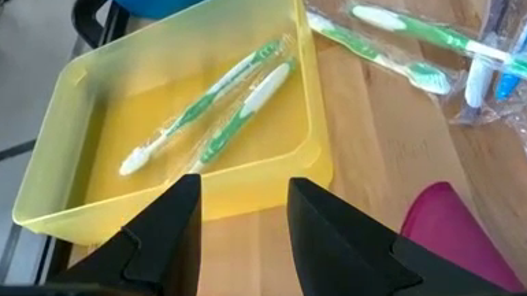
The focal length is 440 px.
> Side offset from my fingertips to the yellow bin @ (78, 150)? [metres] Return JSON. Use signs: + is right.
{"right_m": -0.144}
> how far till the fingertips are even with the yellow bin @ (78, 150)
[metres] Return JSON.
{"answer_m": 0.312}
